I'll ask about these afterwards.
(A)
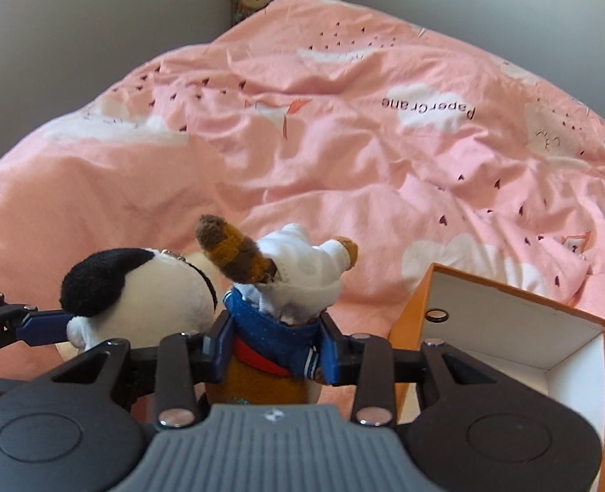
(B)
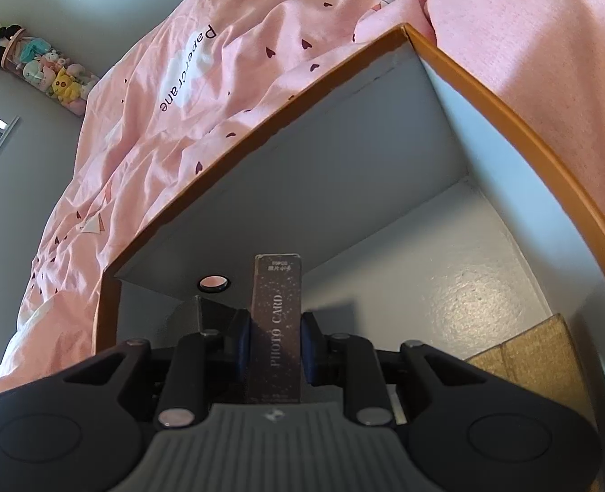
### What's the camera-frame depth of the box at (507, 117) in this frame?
about 2.8in

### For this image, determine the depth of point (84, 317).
about 14.4in

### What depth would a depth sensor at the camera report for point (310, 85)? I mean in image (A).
about 21.8in

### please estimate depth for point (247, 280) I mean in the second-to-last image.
about 4.6in

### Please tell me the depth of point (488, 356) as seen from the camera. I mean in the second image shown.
about 4.1in

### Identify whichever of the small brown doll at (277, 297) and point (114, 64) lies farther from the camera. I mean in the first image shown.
point (114, 64)

